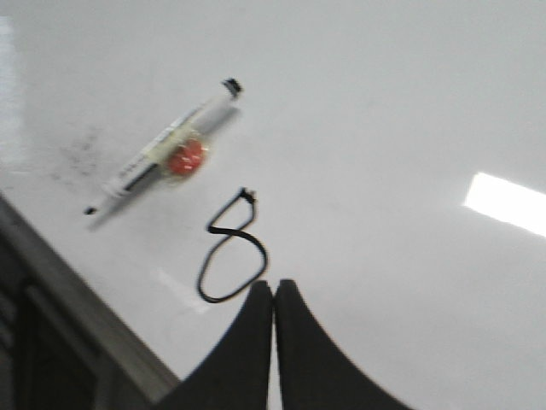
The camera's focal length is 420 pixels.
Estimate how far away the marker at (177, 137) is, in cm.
30.7
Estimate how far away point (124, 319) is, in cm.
26.6
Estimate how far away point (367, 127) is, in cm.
27.0
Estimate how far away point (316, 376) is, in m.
0.071
